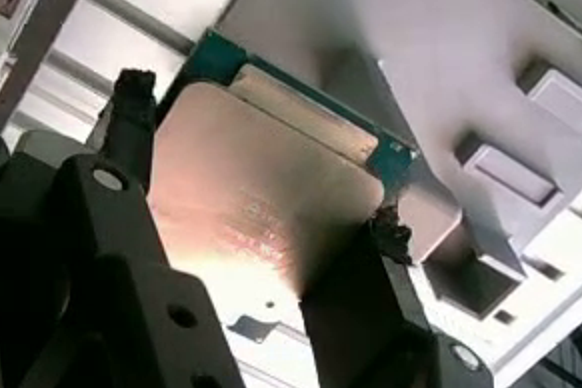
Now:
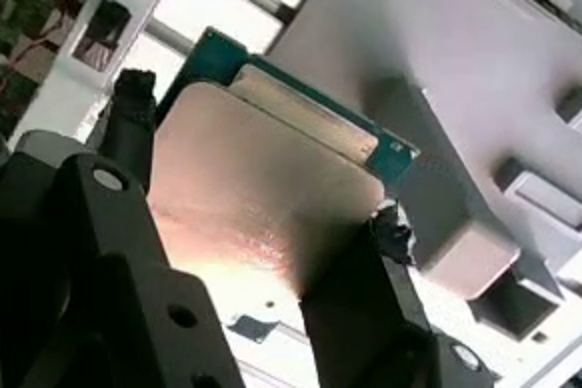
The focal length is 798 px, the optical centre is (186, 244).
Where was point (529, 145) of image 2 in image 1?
[488, 117]
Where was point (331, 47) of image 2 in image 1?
[284, 16]
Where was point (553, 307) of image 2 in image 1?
[514, 284]
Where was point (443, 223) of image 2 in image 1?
hidden
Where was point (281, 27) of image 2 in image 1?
out of view
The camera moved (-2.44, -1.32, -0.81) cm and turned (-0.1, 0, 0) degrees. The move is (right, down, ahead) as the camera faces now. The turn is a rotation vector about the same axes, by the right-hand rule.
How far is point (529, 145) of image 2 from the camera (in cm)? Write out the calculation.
Same point in image 1: (488, 117)
Lens distortion: small
With the camera's turn undone = (488, 117) rotated by (0.1, 0, 0) degrees = (488, 116)
Parallax in x = 488 - 529 = -41 px
Pixels from centre = 488 - 186 = 302 px
Depth = (focal length * move right - pixels from centre * move ahead) / parallax = (798 * (-2.44) - 302 * (-0.81)) / (-41) = (-1947.12 - (-244.62)) / (-41) = -1702.5 / (-41) = 41.5 cm
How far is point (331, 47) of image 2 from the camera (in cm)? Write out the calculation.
Same point in image 1: (284, 16)
Lens distortion: small
With the camera's turn undone = (284, 16) rotated by (0.1, 0, 0) degrees = (284, 14)
Parallax in x = 284 - 331 = -47 px
Pixels from centre = 284 - 186 = 98 px
Depth = (focal length * move right - pixels from centre * move ahead) / parallax = (798 * (-2.44) - 98 * (-0.81)) / (-47) = (-1947.12 - (-79.38)) / (-47) = -1867.74 / (-47) = 39.7 cm
